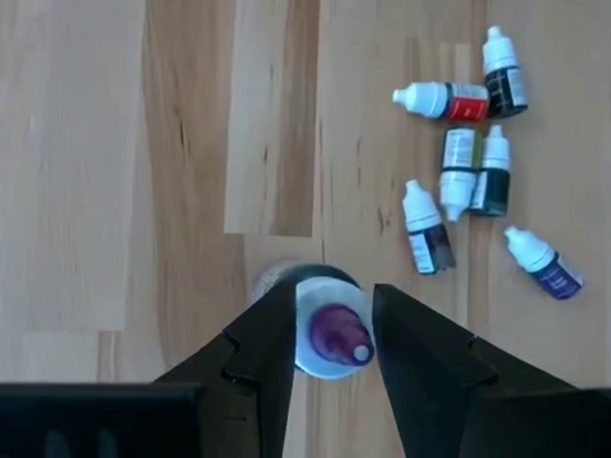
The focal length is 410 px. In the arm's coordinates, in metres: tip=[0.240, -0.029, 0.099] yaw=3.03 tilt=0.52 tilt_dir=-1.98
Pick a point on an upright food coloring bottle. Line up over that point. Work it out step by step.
Upright food coloring bottle: pixel (332, 337)
Where the gripper would land: (342, 305)
Gap right in the picture ~ -0.004 m
Gap up in the picture ~ -0.009 m
Picture right, in the arm's axes = (cos(yaw), sin(yaw)) = (cos(3.03), sin(3.03)) = (-0.994, 0.111)
Picture up, in the arm's axes = (-sin(yaw), cos(yaw)) = (-0.111, -0.994)
Move = gap right * picture right + gap up * picture up = -0.004 * (-0.994, 0.111) + (-0.009) * (-0.111, -0.994) = (0.005, 0.009) m
Goal = tip + move = (0.240, -0.029) + (0.005, 0.009) = (0.245, -0.020) m
Length of the move = sqrt(0.005**2 + 0.009**2) = 0.010 m
Already lined up (within 0.02 m)? 0.010 < 0.02, so yes
